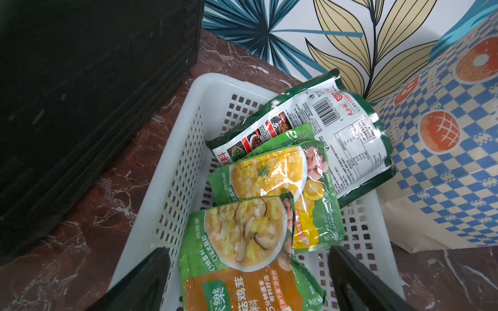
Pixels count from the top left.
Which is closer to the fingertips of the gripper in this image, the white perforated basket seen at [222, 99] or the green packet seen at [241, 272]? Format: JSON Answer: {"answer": "green packet"}
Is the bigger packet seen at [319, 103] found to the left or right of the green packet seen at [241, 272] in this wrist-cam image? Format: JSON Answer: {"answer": "right"}
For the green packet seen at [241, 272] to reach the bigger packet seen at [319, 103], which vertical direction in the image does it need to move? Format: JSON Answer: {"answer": "up"}
